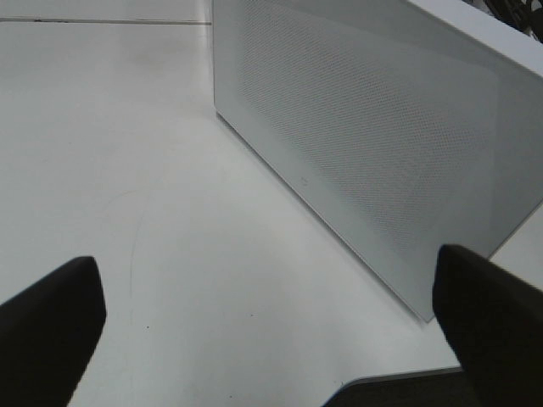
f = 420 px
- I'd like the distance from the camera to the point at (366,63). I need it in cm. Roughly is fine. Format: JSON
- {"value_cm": 30}
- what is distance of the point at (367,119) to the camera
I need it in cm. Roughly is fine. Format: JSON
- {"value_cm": 32}
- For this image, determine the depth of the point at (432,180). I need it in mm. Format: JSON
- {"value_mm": 293}
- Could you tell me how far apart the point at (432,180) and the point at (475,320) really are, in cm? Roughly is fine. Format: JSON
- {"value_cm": 20}
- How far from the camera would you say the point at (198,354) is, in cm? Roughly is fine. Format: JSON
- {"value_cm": 35}
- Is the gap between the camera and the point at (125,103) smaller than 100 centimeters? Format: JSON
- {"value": true}
